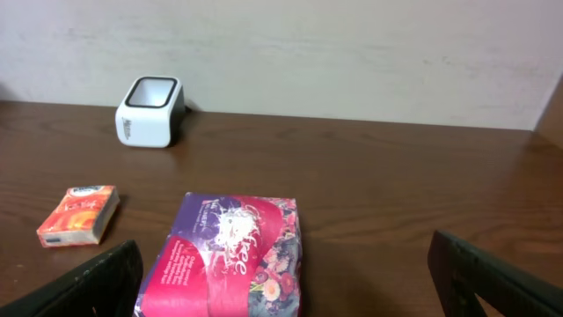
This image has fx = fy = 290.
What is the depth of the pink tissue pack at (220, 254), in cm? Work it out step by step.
Real size: about 11.4 cm
Endpoints: (159, 254), (301, 254)
Size in the image = 301 - 159 = 142 px
Depth = focal length * real size / size in the image = 290 * 11.4 / 142 = 23.3 cm
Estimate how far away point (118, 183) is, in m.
0.39
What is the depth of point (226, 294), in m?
0.20
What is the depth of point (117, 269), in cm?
8.0
